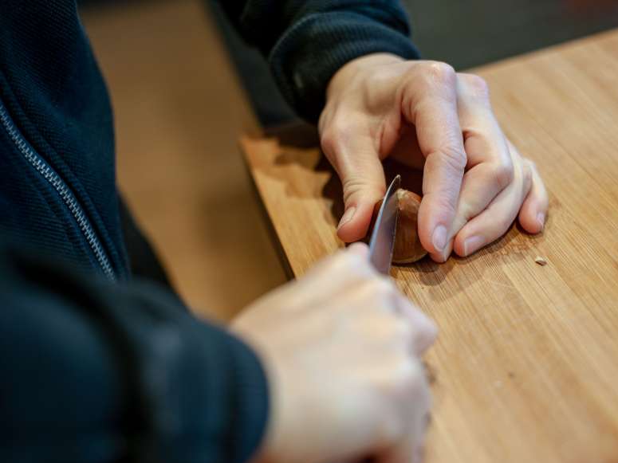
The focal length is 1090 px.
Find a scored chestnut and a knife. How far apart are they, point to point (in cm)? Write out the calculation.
Scored chestnut: at (406, 228), depth ≈ 45.1 cm
Knife: at (382, 265), depth ≈ 44.2 cm
Difference across the image ≈ 1.8 cm
Depth difference = 45.1 - 44.2 = 0.9 cm
Total distance = √(difference across the image² + depth difference²) = √(1.8² + 0.9²) = 2.0 cm
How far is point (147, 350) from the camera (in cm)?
33.6
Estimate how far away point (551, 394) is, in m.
0.401
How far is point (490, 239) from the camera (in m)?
0.458
